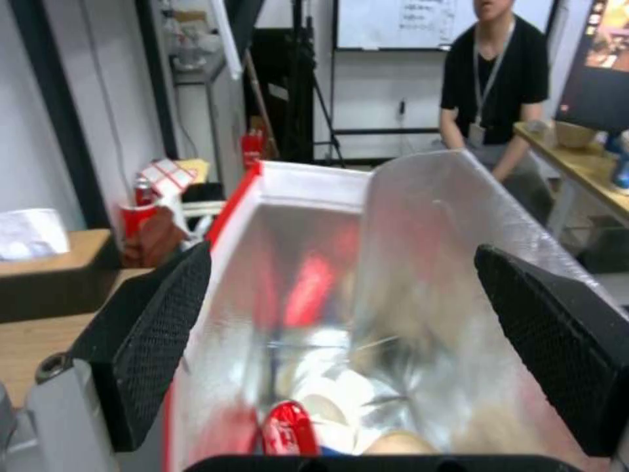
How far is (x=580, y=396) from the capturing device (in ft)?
0.24

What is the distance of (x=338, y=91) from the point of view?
8.201 feet

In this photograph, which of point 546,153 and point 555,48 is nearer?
point 546,153

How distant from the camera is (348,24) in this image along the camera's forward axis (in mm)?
2139

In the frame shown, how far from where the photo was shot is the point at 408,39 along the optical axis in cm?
219.6

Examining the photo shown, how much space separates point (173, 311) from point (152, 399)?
1.8 centimetres

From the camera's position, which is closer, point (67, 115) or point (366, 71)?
point (67, 115)

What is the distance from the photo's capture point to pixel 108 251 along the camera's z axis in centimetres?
60.8

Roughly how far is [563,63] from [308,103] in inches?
76.06

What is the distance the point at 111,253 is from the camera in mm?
620

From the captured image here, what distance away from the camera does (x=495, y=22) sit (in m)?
1.40

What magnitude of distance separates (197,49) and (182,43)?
3.24 inches

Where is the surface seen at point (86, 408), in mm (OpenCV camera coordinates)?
(-44, 24, 60)

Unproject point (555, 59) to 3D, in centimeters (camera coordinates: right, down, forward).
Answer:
(177.7, -99.4, 232.3)

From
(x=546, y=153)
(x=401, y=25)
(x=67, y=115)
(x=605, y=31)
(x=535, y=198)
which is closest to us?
(x=67, y=115)

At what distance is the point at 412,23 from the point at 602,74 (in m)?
1.49

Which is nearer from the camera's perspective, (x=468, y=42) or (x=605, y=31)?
(x=605, y=31)

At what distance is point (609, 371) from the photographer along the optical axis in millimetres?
67

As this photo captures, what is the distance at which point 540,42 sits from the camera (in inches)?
55.89

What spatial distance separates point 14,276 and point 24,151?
0.25 metres

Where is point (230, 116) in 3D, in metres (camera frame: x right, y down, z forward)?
(-0.549, -0.592, 2.045)

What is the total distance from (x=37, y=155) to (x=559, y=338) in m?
0.91

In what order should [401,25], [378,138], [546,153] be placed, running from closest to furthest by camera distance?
1. [546,153]
2. [401,25]
3. [378,138]
